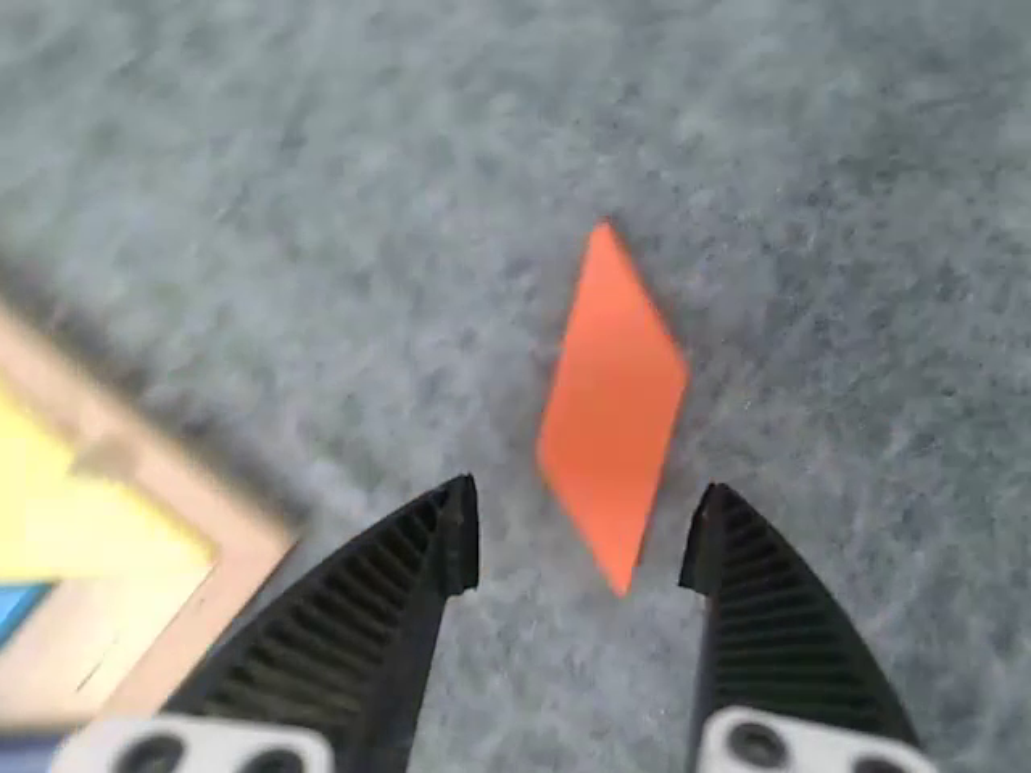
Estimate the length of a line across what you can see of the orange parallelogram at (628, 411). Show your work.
Physical size ~ 2.6 cm
Endpoints: (552, 392), (675, 424)
Size in pixels = sqrt((675 - 552)**2 + (424 - 392)**2) = 127 px
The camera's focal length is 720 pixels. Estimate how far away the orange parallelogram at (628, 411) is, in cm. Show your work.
Depth = focal length * physical size / size in pixels = 720 * 2.6 / 127 = 14.7 cm
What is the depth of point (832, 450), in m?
0.156
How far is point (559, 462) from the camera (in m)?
0.147
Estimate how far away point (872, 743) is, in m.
0.074
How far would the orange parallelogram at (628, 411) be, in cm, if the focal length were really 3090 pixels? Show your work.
Depth = focal length * physical size / size in pixels = 3090 * 2.6 / 127 = 63.3 cm
